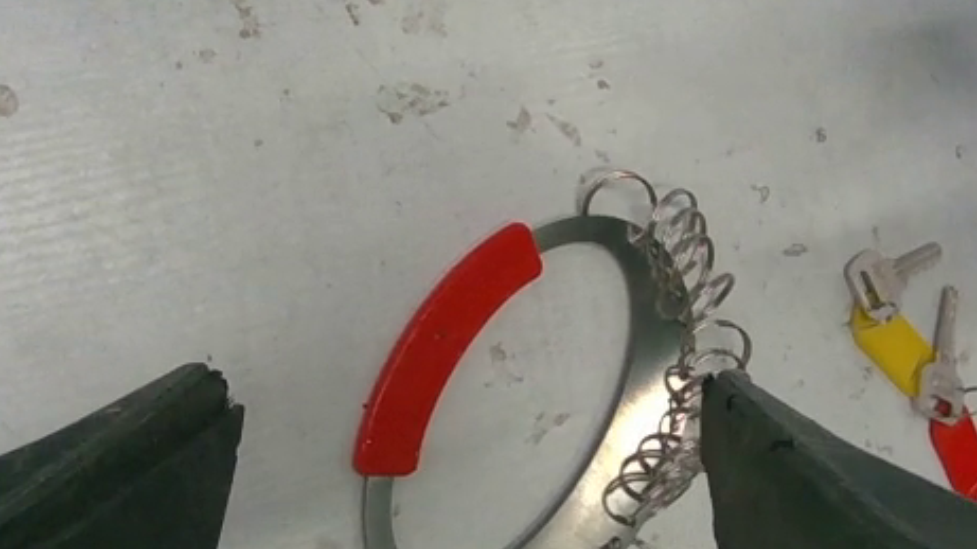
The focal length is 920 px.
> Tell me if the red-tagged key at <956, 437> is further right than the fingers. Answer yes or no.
Yes.
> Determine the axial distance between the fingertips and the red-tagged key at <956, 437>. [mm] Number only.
94
